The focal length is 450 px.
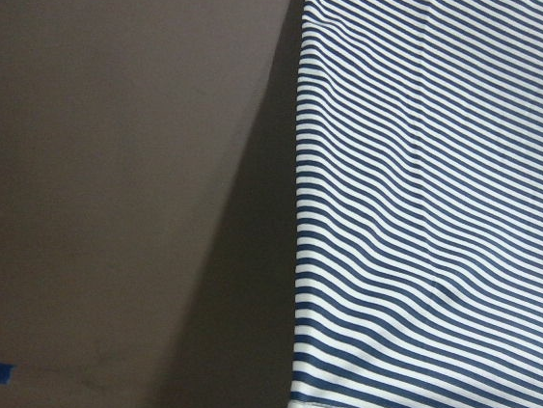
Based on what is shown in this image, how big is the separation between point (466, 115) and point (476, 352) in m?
0.153

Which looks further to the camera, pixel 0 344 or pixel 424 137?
pixel 424 137

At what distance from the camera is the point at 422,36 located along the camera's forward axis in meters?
0.314

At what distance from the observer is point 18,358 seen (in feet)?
0.747

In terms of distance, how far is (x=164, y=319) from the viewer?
248mm

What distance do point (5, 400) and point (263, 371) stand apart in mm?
136

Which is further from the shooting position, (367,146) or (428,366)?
(367,146)

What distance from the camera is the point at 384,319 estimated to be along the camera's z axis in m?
0.245

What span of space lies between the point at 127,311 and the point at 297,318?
0.312 feet

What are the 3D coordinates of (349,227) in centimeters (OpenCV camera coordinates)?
(4.4, 1.3, 25.5)

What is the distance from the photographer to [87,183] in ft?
0.799

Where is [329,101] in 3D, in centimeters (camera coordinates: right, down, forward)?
(3.6, -6.3, 27.9)

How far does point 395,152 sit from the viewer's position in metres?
0.288

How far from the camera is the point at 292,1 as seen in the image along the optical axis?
0.911 ft

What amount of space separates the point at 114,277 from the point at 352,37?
8.28 inches

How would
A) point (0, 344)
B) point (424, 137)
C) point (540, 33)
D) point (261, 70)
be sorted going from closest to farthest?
point (0, 344) → point (261, 70) → point (424, 137) → point (540, 33)

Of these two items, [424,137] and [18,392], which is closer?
[18,392]

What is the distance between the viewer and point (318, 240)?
240 mm

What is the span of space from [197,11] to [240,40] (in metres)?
0.030

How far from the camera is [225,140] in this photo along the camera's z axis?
0.861 feet

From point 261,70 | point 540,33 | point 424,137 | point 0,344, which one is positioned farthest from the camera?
point 540,33

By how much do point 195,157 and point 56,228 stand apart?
0.276 feet

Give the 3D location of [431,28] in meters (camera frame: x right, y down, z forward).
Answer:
(0.112, -0.123, 0.317)
